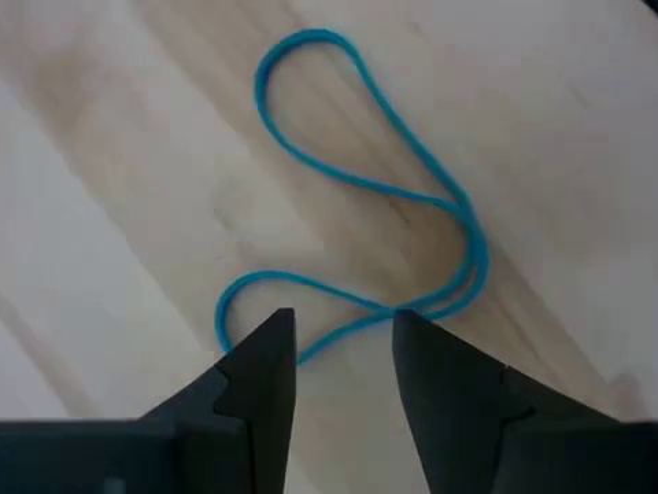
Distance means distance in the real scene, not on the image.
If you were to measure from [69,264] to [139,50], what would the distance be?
0.210 feet

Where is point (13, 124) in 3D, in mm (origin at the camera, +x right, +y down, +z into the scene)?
(-93, -36, 125)

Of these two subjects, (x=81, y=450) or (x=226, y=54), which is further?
(x=226, y=54)

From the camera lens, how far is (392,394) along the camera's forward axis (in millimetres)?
116

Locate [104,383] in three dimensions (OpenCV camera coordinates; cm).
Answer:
(-6.5, 3.9, 12.3)

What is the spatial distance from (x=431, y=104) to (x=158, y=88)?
74 mm

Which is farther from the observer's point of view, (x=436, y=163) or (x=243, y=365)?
(x=436, y=163)

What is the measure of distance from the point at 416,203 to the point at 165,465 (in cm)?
9.2

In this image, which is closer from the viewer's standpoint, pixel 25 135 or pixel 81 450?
pixel 81 450

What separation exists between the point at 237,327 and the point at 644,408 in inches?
4.09

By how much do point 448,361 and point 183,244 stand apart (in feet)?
0.254

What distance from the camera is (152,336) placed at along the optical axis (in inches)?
4.80

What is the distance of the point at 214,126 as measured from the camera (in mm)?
120

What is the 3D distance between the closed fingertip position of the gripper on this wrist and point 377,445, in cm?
3.4

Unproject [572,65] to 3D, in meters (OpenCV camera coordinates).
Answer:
(0.059, -0.044, 0.111)

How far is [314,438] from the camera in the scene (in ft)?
0.388

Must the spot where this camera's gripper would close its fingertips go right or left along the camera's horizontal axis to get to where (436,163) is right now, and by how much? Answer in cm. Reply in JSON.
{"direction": "right", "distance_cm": 2.3}

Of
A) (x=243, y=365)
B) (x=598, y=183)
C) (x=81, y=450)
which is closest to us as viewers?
(x=81, y=450)

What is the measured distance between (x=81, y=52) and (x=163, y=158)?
0.130 feet

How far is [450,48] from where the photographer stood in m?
0.114

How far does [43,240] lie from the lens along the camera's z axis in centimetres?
12.4

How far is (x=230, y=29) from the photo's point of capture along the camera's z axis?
0.390 feet

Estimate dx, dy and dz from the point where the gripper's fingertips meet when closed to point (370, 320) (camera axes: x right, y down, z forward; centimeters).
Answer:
(0.6, -0.1, 0.6)

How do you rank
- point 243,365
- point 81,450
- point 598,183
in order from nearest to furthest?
point 81,450 → point 243,365 → point 598,183

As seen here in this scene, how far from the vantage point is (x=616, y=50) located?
0.363ft

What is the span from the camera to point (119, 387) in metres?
0.123

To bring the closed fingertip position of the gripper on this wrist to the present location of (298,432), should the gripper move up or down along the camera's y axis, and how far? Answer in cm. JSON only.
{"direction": "down", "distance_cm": 3.0}
